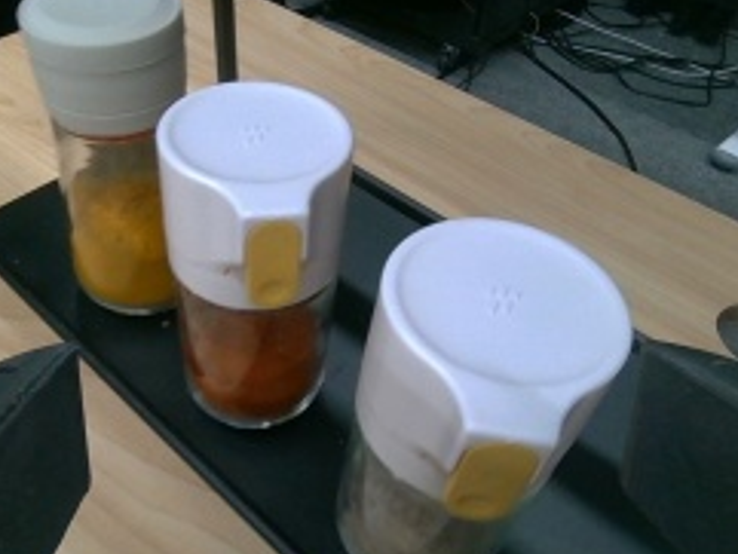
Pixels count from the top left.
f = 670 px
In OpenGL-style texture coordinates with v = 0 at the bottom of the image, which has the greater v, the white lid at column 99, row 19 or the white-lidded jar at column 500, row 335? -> the white lid
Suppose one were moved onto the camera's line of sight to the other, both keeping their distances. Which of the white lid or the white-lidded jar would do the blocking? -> the white-lidded jar
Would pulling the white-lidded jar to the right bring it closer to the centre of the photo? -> no
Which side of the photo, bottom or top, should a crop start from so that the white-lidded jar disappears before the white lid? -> bottom
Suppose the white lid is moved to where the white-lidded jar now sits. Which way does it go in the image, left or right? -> right
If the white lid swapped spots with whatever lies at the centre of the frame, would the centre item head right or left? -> left
